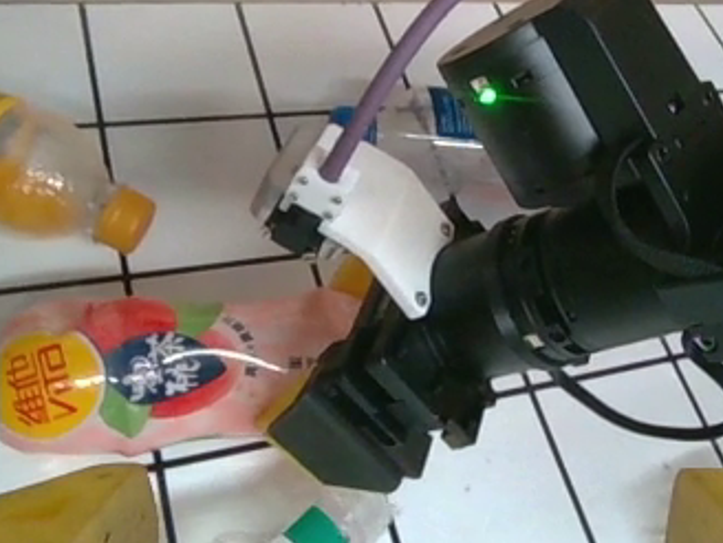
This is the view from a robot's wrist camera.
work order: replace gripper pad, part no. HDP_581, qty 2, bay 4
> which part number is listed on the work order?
HDP_581
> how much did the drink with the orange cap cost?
i can't tell its price from the photo.
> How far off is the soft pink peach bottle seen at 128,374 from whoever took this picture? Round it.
It's 14 inches away.
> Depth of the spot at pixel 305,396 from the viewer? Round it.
Somewhere near 13 inches.
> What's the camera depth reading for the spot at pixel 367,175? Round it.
Looks like 13 inches.
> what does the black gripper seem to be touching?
a pink bottle with peach artwork
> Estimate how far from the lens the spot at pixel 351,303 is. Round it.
Around 16 inches.
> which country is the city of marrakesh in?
morocco
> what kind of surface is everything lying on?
it's a white tiled surface with dark grout lines.
